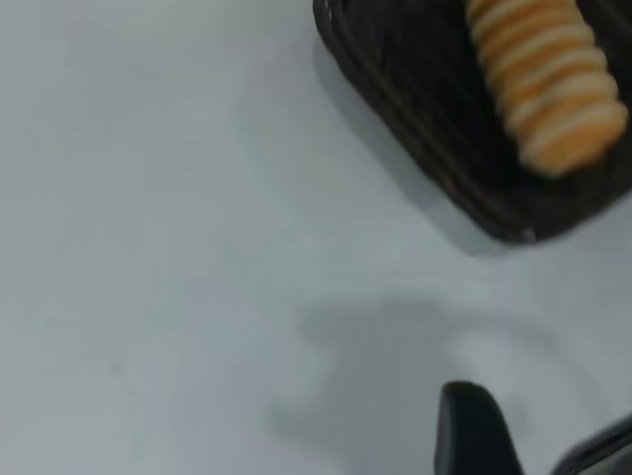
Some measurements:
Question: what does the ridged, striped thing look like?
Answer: it looks like a piece of bread or a pastry roll.

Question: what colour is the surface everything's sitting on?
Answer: it's a pale grey or whitish colour.

Question: i need the depth for point 454,268
(Unit: inches)
Answer: 20.0

Question: ok so the bread located at 545,67 and point 363,245, which one is further away from the camera in this shot
Answer: point 363,245

Question: Point 517,257 is it farther from camera than point 549,154?
Answer: Yes.

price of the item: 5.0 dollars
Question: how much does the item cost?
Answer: it costs 5.0 dollars.

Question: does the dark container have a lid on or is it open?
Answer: it's open at the top.

